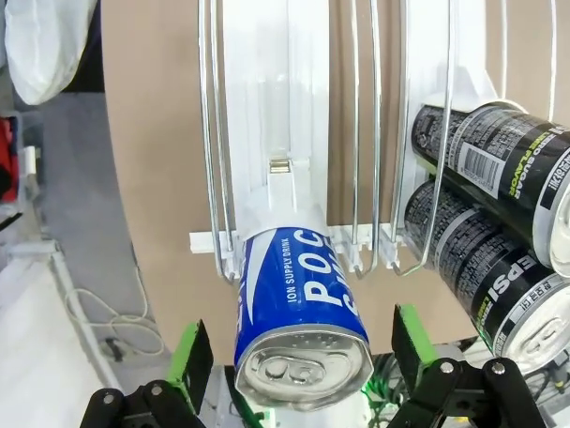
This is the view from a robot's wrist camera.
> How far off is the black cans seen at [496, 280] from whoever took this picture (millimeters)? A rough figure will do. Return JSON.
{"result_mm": 131}
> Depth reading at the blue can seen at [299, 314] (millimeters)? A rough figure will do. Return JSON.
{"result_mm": 112}
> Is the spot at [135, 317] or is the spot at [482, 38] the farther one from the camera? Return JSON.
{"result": "spot at [135, 317]"}
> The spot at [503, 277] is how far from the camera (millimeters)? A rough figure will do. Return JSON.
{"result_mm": 128}
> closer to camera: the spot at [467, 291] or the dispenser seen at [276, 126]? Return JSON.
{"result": "spot at [467, 291]"}
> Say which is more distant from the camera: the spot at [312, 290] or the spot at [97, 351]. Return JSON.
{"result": "spot at [97, 351]"}
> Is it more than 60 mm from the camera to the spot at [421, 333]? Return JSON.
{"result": true}
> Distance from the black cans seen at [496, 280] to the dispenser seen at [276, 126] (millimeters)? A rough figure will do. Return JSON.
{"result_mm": 156}
